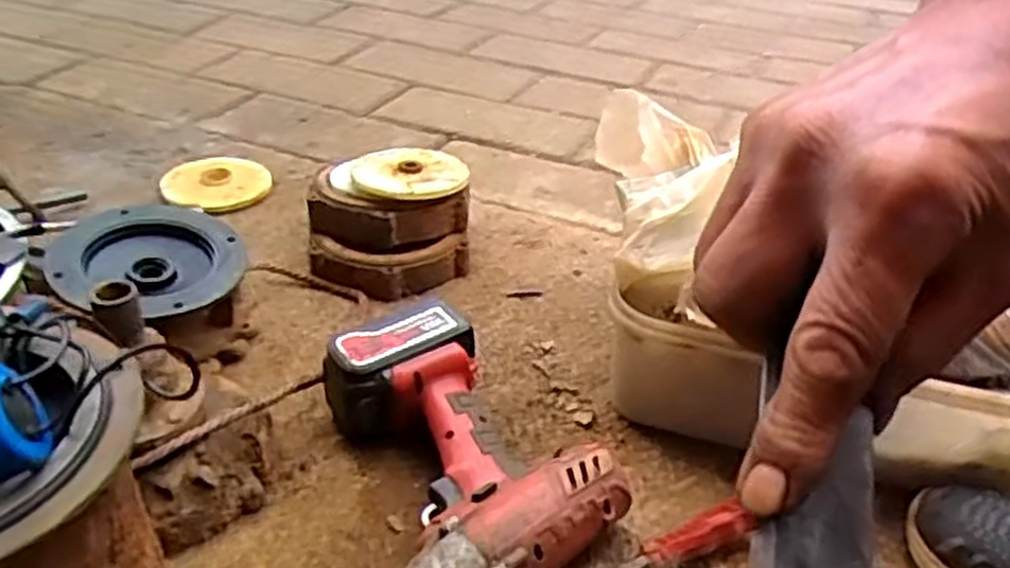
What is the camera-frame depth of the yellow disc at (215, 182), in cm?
90.3
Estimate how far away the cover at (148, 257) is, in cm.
65.9
